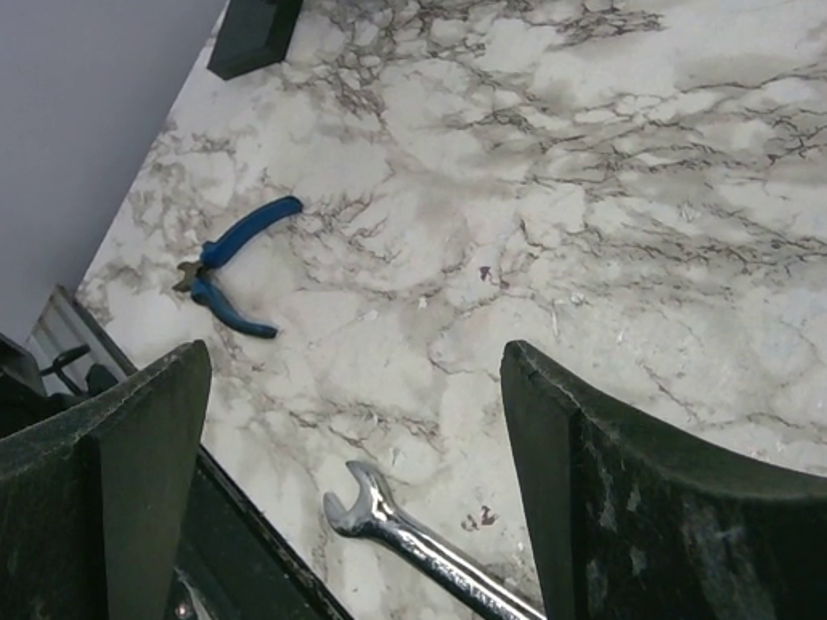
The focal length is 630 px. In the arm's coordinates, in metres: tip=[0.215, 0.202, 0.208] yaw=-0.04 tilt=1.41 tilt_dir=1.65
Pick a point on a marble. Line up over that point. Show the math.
Marble: pixel (585, 127)
Where the gripper would land: (636, 476)
Offset right in the picture: about 0.012 m (measured parallel to the ground, though from here the point appears left of the landing spot)
Offset up in the picture: about 0.193 m
Picture right, in the arm's axes = (cos(yaw), sin(yaw)) = (cos(-0.04), sin(-0.04)) = (0.999, -0.040)
Picture up, in the arm's axes = (-sin(yaw), cos(yaw)) = (0.040, 0.999)
Move = offset right * picture right + offset up * picture up = 0.012 * (0.999, -0.040) + 0.193 * (0.040, 0.999) = (0.020, 0.192) m
Target = tip + move = (0.215, 0.202) + (0.020, 0.192) = (0.235, 0.394) m
Length of the move = sqrt(0.020^2 + 0.192^2) = 0.193 m
Lined up before the move (within 0.02 m)? 0.193 >= 0.02, so no
